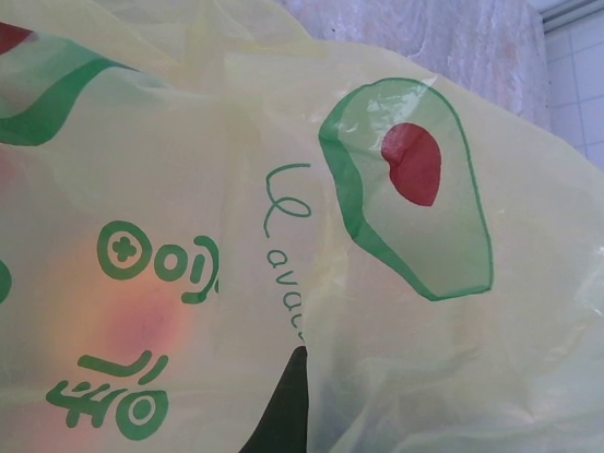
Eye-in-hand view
(1) Could you tell me how far apart the surface at 438,23 and the surface at 400,30 really are?
Solution: 8.1 cm
(2) Please tell me the depth of the surface at 400,30 as seen from the camera.
Solution: 40.8 cm
(3) Would the surface at 54,317 be farther from the viewpoint than the surface at 438,23?
Solution: no
(4) how far away is the surface at 42,147 from the camera in this shot
Solution: 20.0 cm
(5) What's the depth to the surface at 77,397?
Solution: 20.1 cm
(6) How far do you reckon the surface at 297,205 is from the surface at 42,147?
Solution: 14.1 cm
